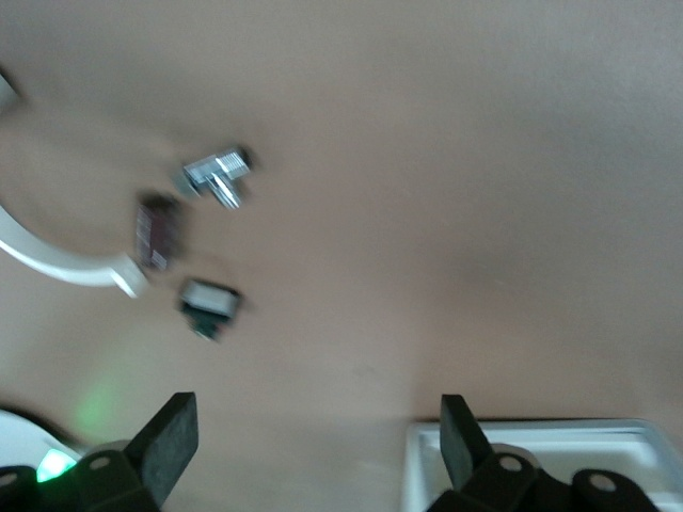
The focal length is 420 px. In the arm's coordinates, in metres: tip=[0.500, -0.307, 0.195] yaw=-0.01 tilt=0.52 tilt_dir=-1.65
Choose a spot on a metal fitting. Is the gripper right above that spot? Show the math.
Metal fitting: at (220, 176)
Where the gripper would land: (339, 193)
Gap right in the image ≈ -0.087 m
Gap up in the image ≈ 0.022 m
Image right, in the arm's axes = (cos(yaw), sin(yaw)) = (cos(-0.01), sin(-0.01)) = (1.000, -0.010)
Image up, in the arm's axes = (-sin(yaw), cos(yaw)) = (0.010, 1.000)
Move = gap right · image right + gap up · image up = -0.087 · (1.000, -0.010) + 0.022 · (0.010, 1.000) = (-0.087, 0.023) m
New position = tip + move = (0.500, -0.307) + (-0.087, 0.023) = (0.413, -0.284) m
Length of the move = √((-0.087)² + 0.023²) = 0.090 m
Lined up (within 0.02 m)? 0.090 ≥ 0.02, so no
